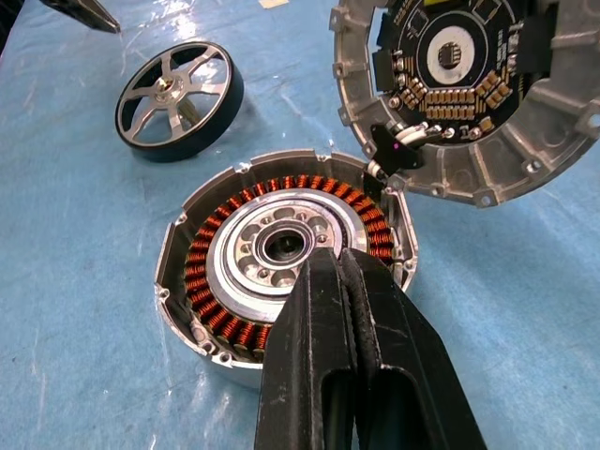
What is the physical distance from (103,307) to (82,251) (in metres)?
0.04

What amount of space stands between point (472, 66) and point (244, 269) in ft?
0.32

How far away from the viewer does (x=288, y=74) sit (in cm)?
25.2

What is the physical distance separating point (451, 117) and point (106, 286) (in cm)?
16.0

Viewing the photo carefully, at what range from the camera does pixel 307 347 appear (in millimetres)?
60

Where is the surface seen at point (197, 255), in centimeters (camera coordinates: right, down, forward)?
(-3.8, 1.1, 14.1)

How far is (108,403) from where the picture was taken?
0.450 feet

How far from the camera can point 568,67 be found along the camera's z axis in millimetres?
85

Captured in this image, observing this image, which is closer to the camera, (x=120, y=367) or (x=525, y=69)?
(x=525, y=69)

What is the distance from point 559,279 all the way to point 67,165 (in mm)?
267

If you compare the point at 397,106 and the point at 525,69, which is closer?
the point at 525,69

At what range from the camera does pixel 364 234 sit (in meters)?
0.13

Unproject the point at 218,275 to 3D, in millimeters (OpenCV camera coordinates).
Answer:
(-28, 17, 133)

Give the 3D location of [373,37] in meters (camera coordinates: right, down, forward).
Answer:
(0.027, -0.066, 0.129)

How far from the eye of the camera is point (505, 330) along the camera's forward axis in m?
0.13

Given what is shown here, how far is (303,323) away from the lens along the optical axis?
0.07m

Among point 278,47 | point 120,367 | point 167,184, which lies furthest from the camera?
point 278,47

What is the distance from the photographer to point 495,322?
12.9 centimetres

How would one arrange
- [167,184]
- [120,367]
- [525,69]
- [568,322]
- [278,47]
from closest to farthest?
1. [525,69]
2. [568,322]
3. [120,367]
4. [167,184]
5. [278,47]

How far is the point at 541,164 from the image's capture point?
94 millimetres

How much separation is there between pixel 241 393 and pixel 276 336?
7.7 centimetres

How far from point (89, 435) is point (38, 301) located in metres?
0.07

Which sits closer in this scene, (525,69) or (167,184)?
(525,69)
